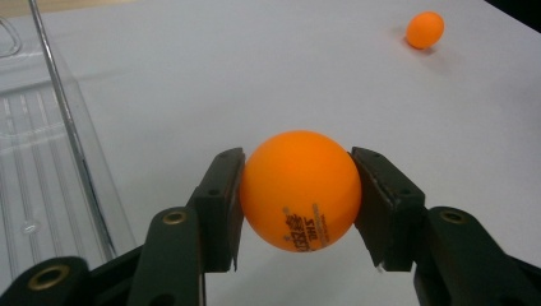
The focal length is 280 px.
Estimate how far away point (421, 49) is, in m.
0.34
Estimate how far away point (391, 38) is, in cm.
34.4
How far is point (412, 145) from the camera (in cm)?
24.9
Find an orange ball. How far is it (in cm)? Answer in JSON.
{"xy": [301, 180], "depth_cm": 7.5}
